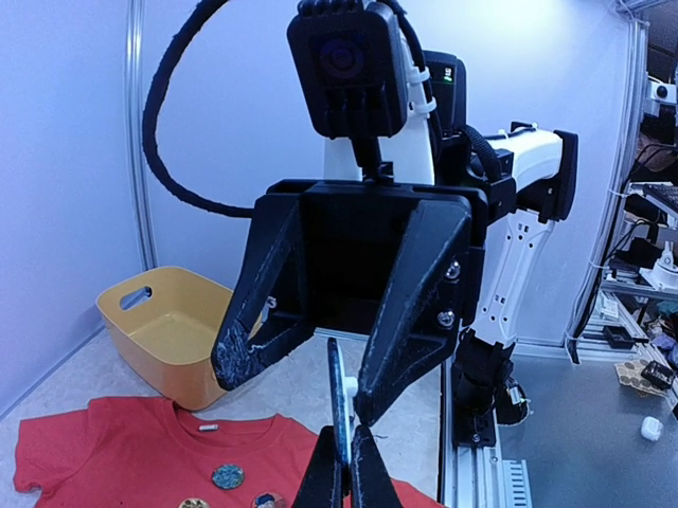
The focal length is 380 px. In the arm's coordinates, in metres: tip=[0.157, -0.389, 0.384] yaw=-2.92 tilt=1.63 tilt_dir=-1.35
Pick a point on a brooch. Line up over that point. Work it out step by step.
Brooch: at (340, 397)
Spot straight below the gripper: (344, 439)
Gap right in the picture: about -0.002 m
Gap up in the picture: about 0.005 m
Picture right, in the arm's axes = (cos(yaw), sin(yaw)) = (cos(-2.92), sin(-2.92)) = (-0.976, -0.220)
Picture up, in the arm's axes = (-sin(yaw), cos(yaw)) = (0.220, -0.976)
Move = gap right * picture right + gap up * picture up = -0.002 * (-0.976, -0.220) + 0.005 * (0.220, -0.976) = (0.003, -0.004) m
New position = tip + move = (0.157, -0.389) + (0.003, -0.004) = (0.160, -0.393) m
Length of the move = sqrt(0.003^2 + (-0.004)^2) = 0.005 m
Lined up before moving (within 0.02 m)? 0.005 < 0.02, so yes
